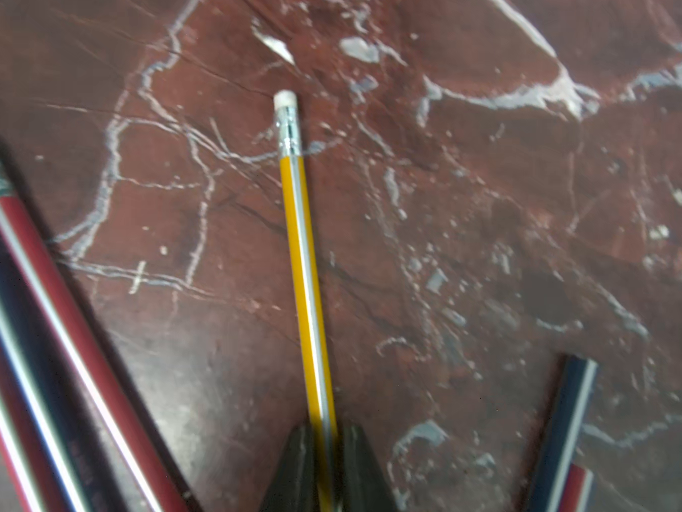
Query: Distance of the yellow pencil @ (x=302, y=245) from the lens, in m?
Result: 0.102 m
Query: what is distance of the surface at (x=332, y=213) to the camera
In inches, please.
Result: 4.2 in
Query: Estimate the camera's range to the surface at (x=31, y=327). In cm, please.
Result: 9.0 cm
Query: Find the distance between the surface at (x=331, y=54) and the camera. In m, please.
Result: 0.110 m
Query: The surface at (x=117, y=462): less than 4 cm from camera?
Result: nope
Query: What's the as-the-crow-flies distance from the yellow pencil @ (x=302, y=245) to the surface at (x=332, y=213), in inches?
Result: 0.5 in
